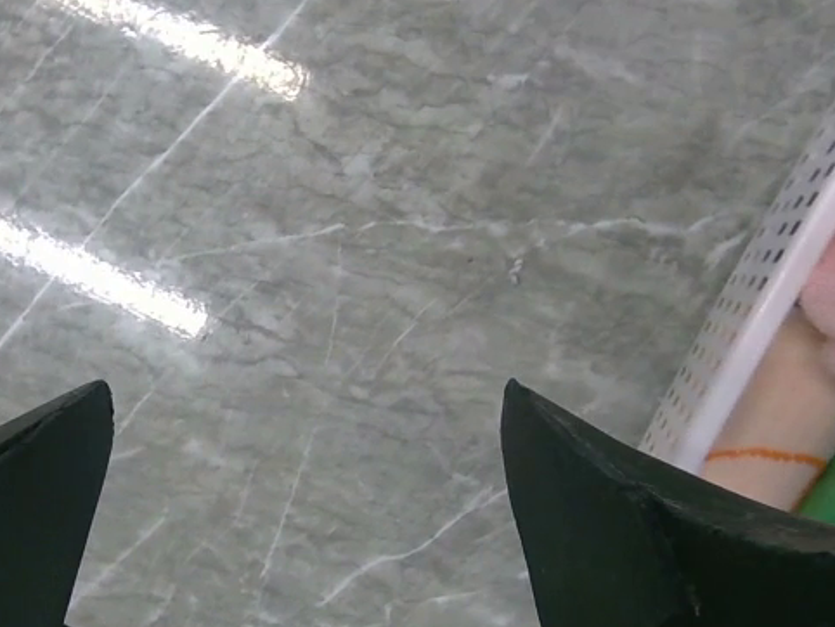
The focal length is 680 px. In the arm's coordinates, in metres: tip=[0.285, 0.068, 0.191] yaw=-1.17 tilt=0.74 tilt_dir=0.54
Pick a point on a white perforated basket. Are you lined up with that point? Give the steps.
White perforated basket: pixel (827, 180)
Spot straight below the gripper: (368, 298)
Error right in the picture: about 0.159 m
Error up in the picture: about 0.051 m
Picture right, in the arm's axes = (cos(yaw), sin(yaw)) = (cos(-1.17), sin(-1.17)) = (0.390, -0.921)
Picture up, in the arm's axes = (-sin(yaw), cos(yaw)) = (0.921, 0.390)
Move = error right * picture right + error up * picture up = 0.159 * (0.390, -0.921) + 0.051 * (0.921, 0.390) = (0.109, -0.127) m
Goal = tip + move = (0.285, 0.068) + (0.109, -0.127) = (0.394, -0.059) m
Distance to move = sqrt(0.109^2 + (-0.127)^2) = 0.167 m
Lined up (within 0.02 m)? 0.167 >= 0.02, so no
